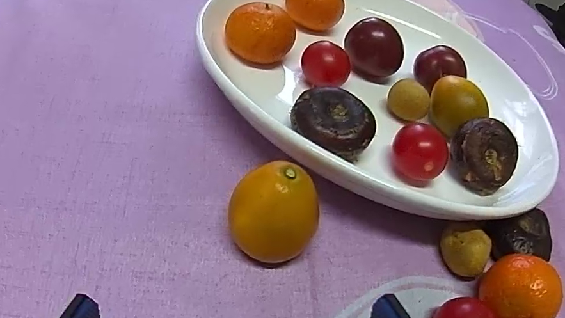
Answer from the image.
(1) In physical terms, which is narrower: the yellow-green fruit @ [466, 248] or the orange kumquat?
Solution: the yellow-green fruit
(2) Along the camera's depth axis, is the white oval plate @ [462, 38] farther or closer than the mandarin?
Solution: farther
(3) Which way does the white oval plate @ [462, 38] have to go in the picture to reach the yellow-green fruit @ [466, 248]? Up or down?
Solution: down
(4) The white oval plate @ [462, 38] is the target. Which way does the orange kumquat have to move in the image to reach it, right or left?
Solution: right
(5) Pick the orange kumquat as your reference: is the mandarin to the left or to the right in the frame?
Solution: right
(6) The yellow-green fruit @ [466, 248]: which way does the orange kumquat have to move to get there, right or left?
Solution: right
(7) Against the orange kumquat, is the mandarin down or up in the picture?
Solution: down
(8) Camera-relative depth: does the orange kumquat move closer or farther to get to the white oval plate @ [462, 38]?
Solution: farther
